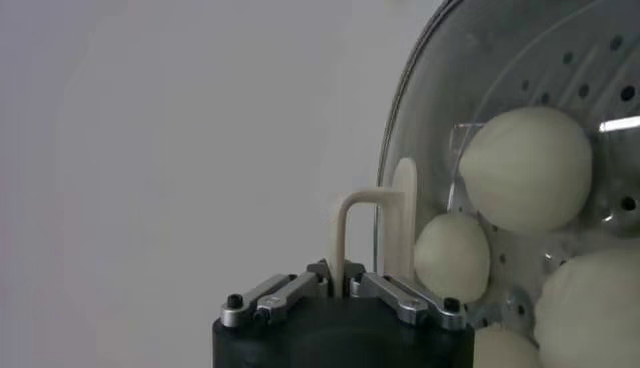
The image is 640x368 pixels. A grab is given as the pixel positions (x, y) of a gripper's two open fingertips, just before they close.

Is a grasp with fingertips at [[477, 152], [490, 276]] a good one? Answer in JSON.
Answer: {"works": false, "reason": "slips"}

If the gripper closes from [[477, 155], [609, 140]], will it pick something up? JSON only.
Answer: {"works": true}

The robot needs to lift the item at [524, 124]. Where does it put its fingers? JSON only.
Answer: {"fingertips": [[516, 103], [545, 245]]}

